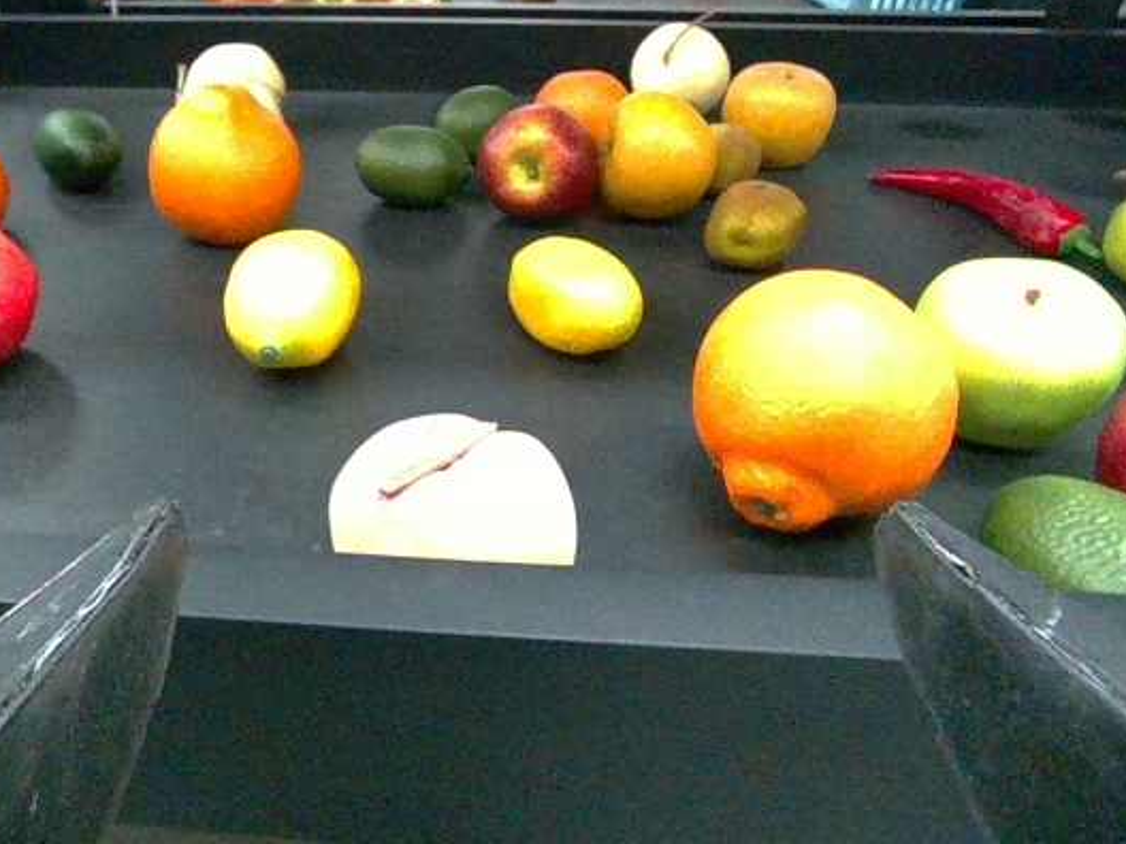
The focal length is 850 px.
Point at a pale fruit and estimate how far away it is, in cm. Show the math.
Position in the image: (455, 489)
Edges: (336, 481), (572, 494)
Span in the image = sqrt((572 - 336)^2 + (494 - 481)^2) = 236 px
True span ≈ 8.7 cm
Depth = focal length * true span / span in the image = 850 * 8.7 / 236 = 31.3 cm
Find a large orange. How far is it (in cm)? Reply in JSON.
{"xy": [824, 393], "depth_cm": 28.3}
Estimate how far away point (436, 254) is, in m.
0.555
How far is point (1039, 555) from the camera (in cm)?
26.8
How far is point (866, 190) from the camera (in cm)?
65.4
